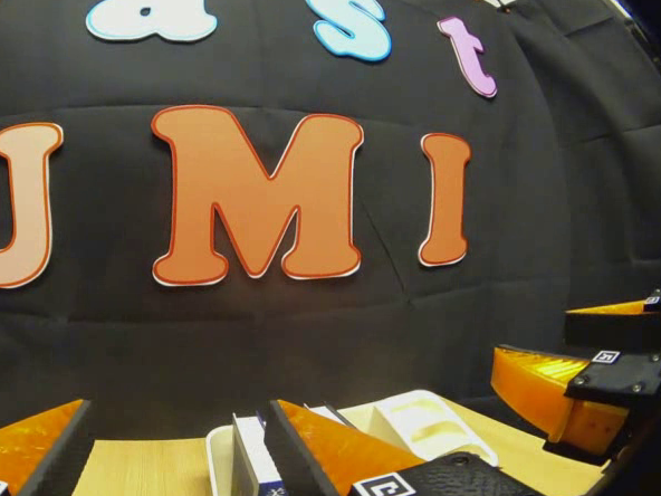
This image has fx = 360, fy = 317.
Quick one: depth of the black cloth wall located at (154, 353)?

The camera is 0.532m from the black cloth wall located at (154, 353).

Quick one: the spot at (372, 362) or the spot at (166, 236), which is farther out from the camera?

That's the spot at (372, 362).

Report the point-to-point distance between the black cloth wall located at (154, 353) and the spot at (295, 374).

Approximately 0.274m.

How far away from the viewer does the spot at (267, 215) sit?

Its depth is about 0.561m.

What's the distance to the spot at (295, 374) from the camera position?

Its depth is about 0.658m.

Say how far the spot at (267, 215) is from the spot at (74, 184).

Approximately 0.312m.

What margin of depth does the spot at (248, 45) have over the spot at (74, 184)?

Something like 0.098m.

